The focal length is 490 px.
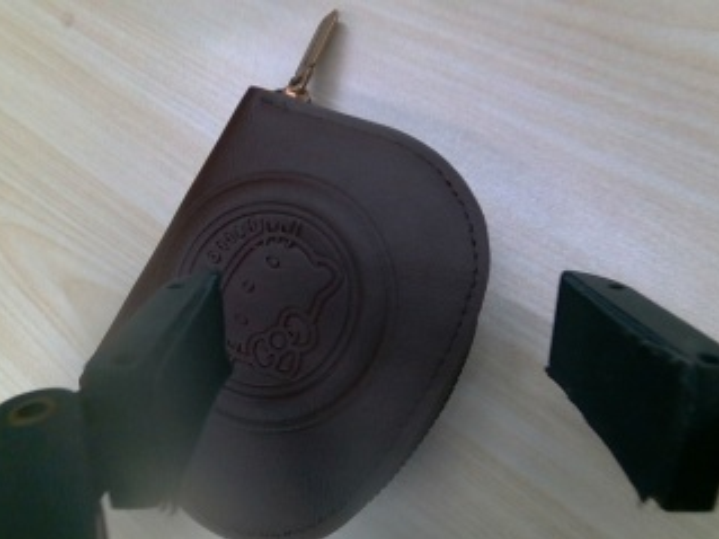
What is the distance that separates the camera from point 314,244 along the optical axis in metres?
0.121

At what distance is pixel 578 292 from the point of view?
8.8cm

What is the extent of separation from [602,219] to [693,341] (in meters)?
0.067

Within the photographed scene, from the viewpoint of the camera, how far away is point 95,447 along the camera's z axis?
0.214 feet

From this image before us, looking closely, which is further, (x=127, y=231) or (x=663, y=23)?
(x=127, y=231)

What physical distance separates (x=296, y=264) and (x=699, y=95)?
11.3cm

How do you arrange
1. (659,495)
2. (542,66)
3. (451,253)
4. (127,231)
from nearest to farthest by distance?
(659,495)
(451,253)
(542,66)
(127,231)

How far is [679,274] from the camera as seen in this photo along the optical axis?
0.126 m

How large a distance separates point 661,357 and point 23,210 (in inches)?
7.85

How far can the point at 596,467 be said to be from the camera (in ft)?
0.414

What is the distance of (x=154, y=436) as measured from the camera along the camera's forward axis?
67mm

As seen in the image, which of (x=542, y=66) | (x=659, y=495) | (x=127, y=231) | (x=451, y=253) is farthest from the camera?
(x=127, y=231)

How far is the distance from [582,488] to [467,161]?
3.62 inches

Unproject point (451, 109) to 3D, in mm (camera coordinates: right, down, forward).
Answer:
(27, -46, 142)

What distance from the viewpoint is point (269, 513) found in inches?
4.66

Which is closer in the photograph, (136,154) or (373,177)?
(373,177)

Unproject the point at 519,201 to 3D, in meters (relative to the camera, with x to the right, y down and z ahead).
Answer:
(0.044, -0.019, 0.136)

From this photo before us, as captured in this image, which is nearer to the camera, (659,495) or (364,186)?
(659,495)

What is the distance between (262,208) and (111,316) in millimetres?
77

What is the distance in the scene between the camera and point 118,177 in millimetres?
167

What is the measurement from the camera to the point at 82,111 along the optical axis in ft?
0.566

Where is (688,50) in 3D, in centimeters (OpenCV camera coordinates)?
(8.6, -5.7, 13.0)

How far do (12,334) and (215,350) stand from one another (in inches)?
5.05
